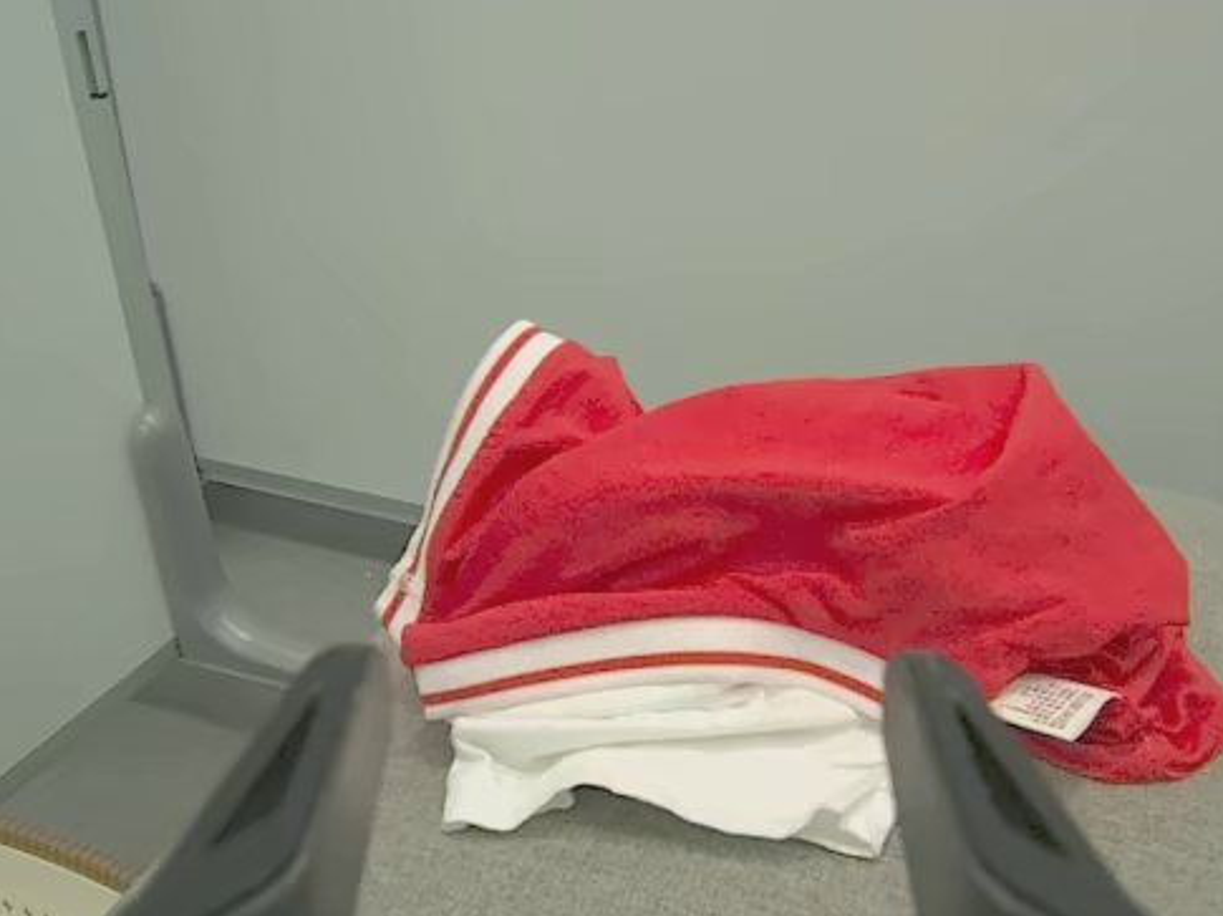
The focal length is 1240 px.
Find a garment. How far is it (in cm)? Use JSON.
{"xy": [674, 569], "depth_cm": 34.0}
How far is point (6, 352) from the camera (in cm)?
66.5
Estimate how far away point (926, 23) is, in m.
0.70
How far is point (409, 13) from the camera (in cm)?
81.3
